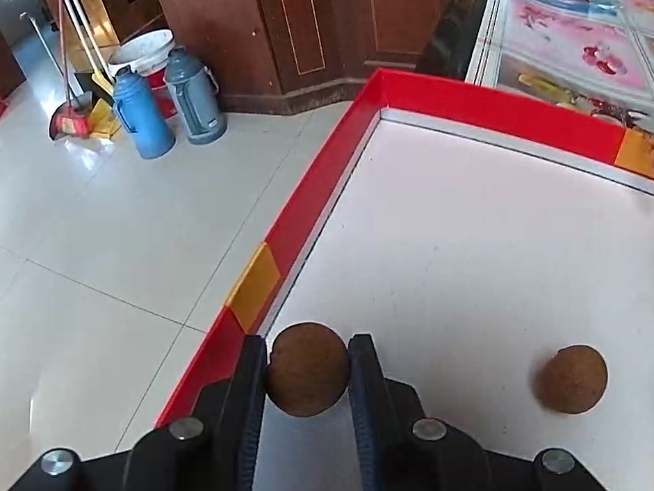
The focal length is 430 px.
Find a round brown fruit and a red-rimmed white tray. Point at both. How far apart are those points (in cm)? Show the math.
Round brown fruit: pixel (307, 369), depth: about 11.0 cm
Red-rimmed white tray: pixel (511, 110), depth: about 17.6 cm
Gap across the image: about 13.4 cm
Depth gap = 17.6 - 11.0 = 6.6 cm
Distance = sqrt(gap across the image^2 + depth gap^2) = sqrt(13.4^2 + 6.6^2) = 14.9 cm
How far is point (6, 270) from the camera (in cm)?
132.5
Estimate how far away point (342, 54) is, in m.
1.444
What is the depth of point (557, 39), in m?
0.278
